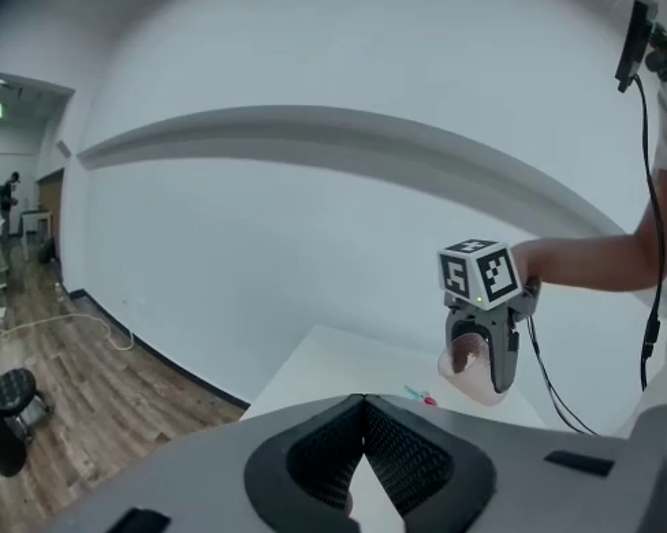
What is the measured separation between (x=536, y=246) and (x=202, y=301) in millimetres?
1294

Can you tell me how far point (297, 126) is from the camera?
2.447 feet

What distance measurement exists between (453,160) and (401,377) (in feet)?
2.499

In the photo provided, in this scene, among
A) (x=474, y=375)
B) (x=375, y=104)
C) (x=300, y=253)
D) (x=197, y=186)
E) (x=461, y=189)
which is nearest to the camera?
(x=474, y=375)

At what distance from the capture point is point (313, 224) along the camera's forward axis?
31.61 inches

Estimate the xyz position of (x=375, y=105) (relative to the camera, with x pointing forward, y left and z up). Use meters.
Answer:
(0.550, -0.109, 0.491)

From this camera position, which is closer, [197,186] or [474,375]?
[474,375]

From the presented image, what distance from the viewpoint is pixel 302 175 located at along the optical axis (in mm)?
794

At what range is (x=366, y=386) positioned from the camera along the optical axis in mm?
490

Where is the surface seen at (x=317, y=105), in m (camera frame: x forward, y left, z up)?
(0.591, 0.062, 0.510)

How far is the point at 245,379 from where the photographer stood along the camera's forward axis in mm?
1034

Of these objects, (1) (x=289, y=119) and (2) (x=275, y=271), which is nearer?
(1) (x=289, y=119)

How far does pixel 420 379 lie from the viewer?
54.9 centimetres

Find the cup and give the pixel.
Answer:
[465, 364]

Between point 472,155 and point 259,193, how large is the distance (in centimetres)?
80.6

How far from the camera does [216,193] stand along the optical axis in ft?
3.000

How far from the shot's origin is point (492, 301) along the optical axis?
0.181 metres

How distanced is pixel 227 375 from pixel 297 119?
1.312 metres
